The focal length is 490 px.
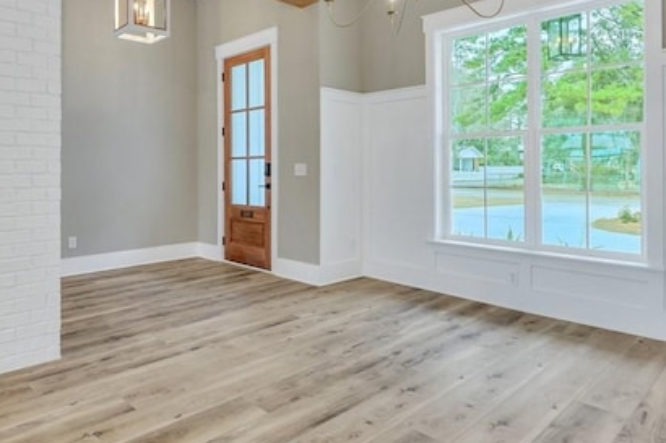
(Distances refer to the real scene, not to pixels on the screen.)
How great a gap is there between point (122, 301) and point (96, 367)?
4.75 feet

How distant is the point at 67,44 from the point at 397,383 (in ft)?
15.5

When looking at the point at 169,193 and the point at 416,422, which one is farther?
the point at 169,193

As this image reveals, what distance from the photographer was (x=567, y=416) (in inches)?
98.4

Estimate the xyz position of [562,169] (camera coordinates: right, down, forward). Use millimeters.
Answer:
(1801, -428, 3963)

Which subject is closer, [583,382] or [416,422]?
[416,422]

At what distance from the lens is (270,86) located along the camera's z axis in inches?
208

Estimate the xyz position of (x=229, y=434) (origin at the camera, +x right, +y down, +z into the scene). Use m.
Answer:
(-0.46, 0.93, 2.21)

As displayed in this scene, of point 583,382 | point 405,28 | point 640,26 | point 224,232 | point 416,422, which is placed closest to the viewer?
point 416,422

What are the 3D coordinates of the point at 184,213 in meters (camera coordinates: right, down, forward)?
(-1.94, -0.12, 6.16)

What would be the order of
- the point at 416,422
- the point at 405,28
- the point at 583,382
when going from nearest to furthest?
the point at 416,422, the point at 583,382, the point at 405,28

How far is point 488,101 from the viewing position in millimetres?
4325

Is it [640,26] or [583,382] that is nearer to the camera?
[583,382]

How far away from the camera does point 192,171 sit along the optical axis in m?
6.24

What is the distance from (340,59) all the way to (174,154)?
2525 millimetres

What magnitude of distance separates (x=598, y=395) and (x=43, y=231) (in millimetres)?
3234

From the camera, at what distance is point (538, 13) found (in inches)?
155

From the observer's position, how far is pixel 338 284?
495cm

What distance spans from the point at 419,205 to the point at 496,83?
130 centimetres

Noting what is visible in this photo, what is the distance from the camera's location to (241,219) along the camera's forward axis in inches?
227

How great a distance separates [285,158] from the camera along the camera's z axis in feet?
17.0

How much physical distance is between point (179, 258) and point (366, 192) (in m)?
2.58

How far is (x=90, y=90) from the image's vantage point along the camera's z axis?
5.12 metres
